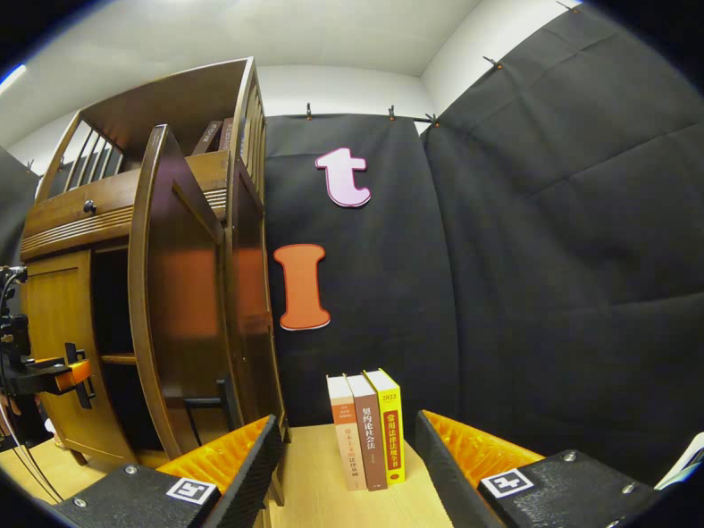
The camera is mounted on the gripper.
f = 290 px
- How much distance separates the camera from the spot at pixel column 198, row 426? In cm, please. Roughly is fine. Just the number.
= 16
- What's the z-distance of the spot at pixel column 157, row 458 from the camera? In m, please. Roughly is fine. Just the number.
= 0.40
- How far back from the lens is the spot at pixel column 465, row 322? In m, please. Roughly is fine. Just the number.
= 1.02
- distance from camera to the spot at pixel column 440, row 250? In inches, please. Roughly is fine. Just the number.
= 43
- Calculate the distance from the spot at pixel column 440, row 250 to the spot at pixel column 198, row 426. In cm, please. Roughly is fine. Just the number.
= 105
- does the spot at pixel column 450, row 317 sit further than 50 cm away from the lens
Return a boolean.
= True
